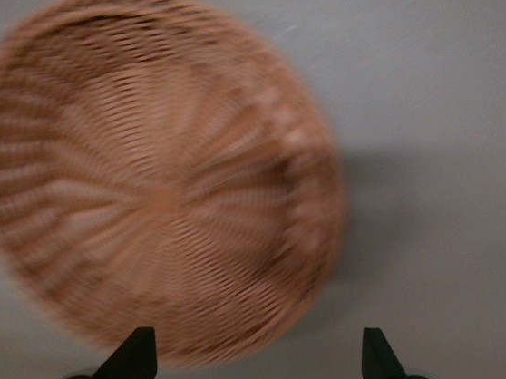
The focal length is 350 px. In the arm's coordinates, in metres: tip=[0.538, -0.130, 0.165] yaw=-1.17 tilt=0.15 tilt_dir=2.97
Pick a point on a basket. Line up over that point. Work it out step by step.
Basket: pixel (159, 179)
Going straight down, the gripper lands at: (286, 232)
Error right in the picture ≈ -0.111 m
Error up in the picture ≈ 0.045 m
Picture right, in the arm's axes = (cos(yaw), sin(yaw)) = (cos(-1.17), sin(-1.17)) = (0.390, -0.921)
Picture up, in the arm's axes = (-sin(yaw), cos(yaw)) = (0.921, 0.390)
Move = error right × picture right + error up × picture up = -0.111 × (0.390, -0.921) + 0.045 × (0.921, 0.390) = (-0.002, 0.120) m
New position = tip + move = (0.538, -0.130) + (-0.002, 0.120) = (0.536, -0.010) m
Distance to move = √((-0.002)² + 0.120²) = 0.120 m
Already lined up (within 0.02 m)? 0.120 ≥ 0.02, so no
